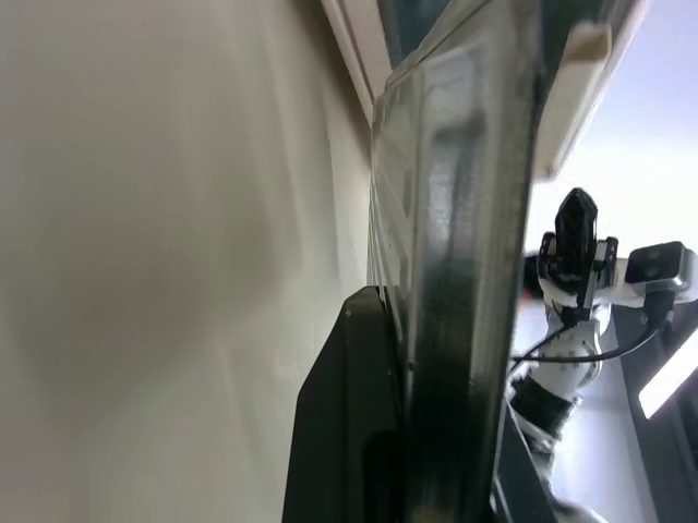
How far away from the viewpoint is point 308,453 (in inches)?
2.42

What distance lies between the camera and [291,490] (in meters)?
0.06

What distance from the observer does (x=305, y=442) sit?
6.2 centimetres
